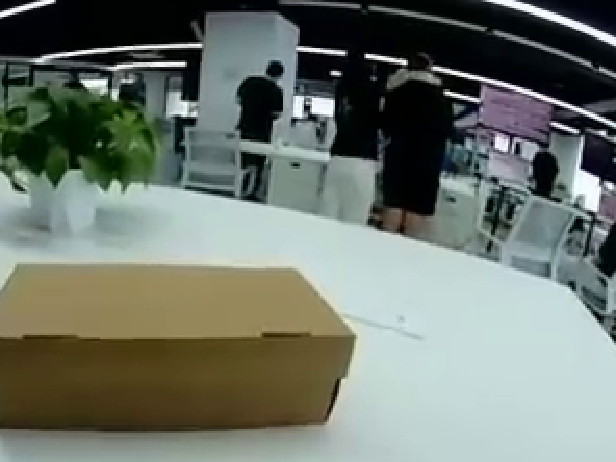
Query: Find the depth of the spot at x=232, y=408. Give it in mm.
Result: Approximately 331 mm.
Query: Work out how far the spot at x=433, y=444 is from the camera's viewpoint. Give it in mm.
Result: Approximately 366 mm.
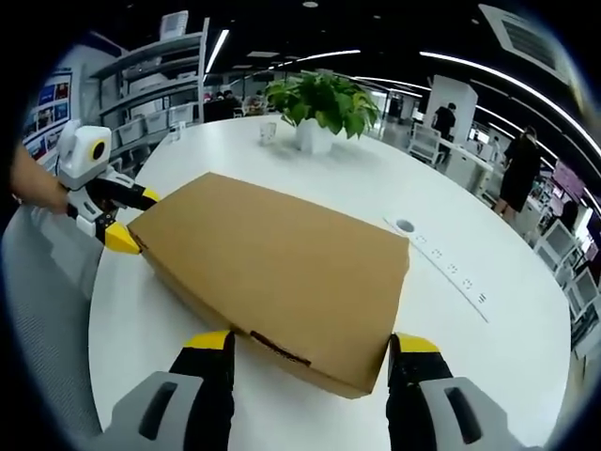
Query: Find the depth of the spot at x=332, y=320. Give it in mm.
Result: Approximately 111 mm.
Query: Work out how far the spot at x=168, y=210 is from the camera's viewpoint. Give it in mm.
Result: Approximately 188 mm.
